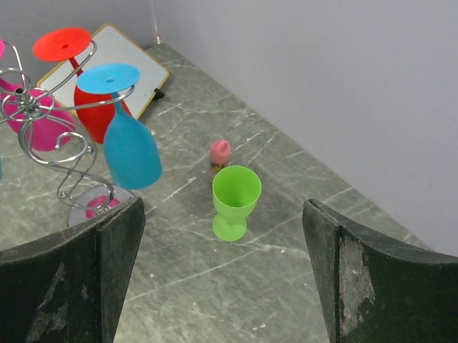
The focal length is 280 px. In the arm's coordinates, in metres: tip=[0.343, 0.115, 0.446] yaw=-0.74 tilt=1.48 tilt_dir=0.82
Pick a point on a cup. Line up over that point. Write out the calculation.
Cup: at (237, 186)
Spot straight below the gripper: (212, 314)
Error right in the image ≈ 0.035 m
Error up in the image ≈ 0.200 m
Image right, in the arm's axes = (cos(yaw), sin(yaw)) = (cos(-0.74), sin(-0.74)) = (0.738, -0.674)
Image up, in the arm's axes = (-sin(yaw), cos(yaw)) = (0.674, 0.738)
Move = error right × image right + error up × image up = 0.035 × (0.738, -0.674) + 0.200 × (0.674, 0.738) = (0.161, 0.124) m
New position = tip + move = (0.343, 0.115) + (0.161, 0.124) = (0.504, 0.239) m
Distance to move = √(0.161² + 0.124²) = 0.203 m
Already lined up (within 0.02 m)? 0.203 ≥ 0.02, so no
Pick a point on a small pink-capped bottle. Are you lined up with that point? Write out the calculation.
Small pink-capped bottle: at (220, 149)
Spot straight below the gripper: (212, 314)
Error right in the image ≈ -0.001 m
Error up in the image ≈ 0.280 m
Image right, in the arm's axes = (cos(yaw), sin(yaw)) = (cos(-0.74), sin(-0.74)) = (0.738, -0.674)
Image up, in the arm's axes = (-sin(yaw), cos(yaw)) = (0.674, 0.738)
Move = error right × image right + error up × image up = -0.001 × (0.738, -0.674) + 0.280 × (0.674, 0.738) = (0.188, 0.207) m
New position = tip + move = (0.343, 0.115) + (0.188, 0.207) = (0.531, 0.322) m
Distance to move = √(0.188² + 0.207²) = 0.280 m
Lined up (within 0.02 m)? 0.280 ≥ 0.02, so no
